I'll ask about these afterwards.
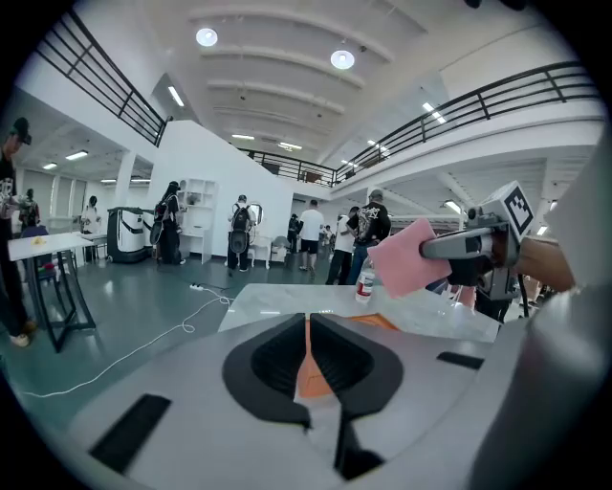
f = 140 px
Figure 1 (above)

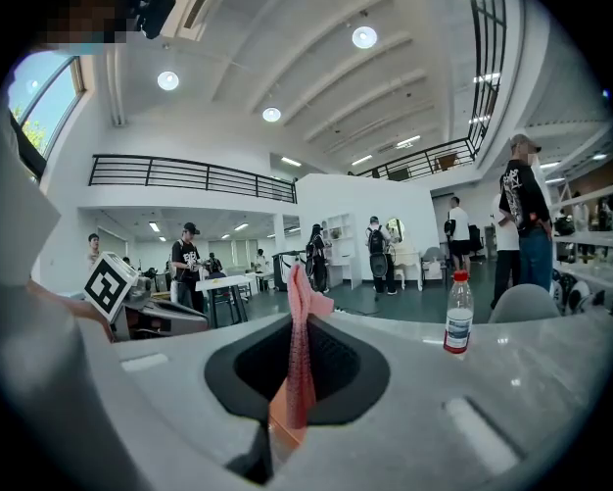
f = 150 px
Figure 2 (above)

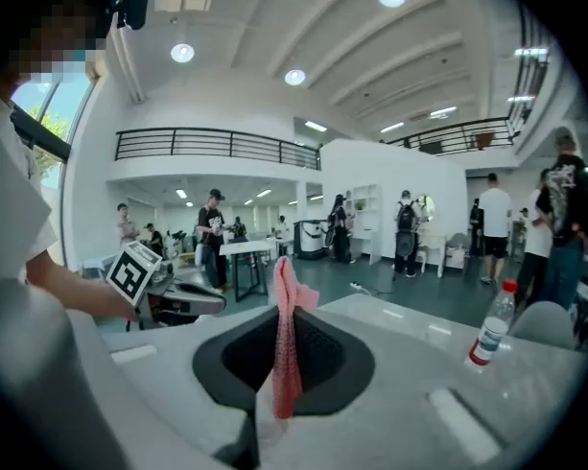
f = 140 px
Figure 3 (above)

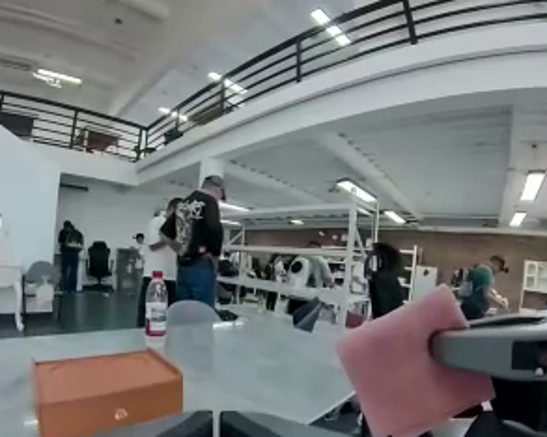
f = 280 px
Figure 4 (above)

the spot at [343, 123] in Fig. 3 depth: 5.57 m
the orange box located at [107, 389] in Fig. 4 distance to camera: 0.33 m
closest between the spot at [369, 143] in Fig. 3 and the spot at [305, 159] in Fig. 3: The spot at [369, 143] in Fig. 3
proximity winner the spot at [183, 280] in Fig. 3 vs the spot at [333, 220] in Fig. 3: The spot at [183, 280] in Fig. 3
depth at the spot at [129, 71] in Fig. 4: 6.79 m
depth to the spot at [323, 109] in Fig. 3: 5.00 m
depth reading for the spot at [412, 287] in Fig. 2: 2.69 m
